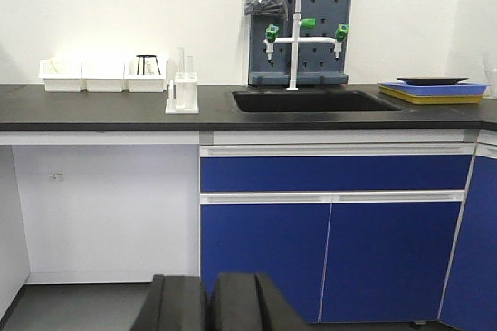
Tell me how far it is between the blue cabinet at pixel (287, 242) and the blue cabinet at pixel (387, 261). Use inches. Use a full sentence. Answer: The actual distance between the blue cabinet at pixel (287, 242) and the blue cabinet at pixel (387, 261) is close to 12.7 inches.
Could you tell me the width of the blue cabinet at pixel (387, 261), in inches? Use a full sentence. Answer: The blue cabinet at pixel (387, 261) is roughly 14.9 inches across.
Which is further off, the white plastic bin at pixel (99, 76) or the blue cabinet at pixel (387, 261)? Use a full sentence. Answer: As for the white plastic bin at pixel (99, 76) and the blue cabinet at pixel (387, 261), the farther away is the white plastic bin.
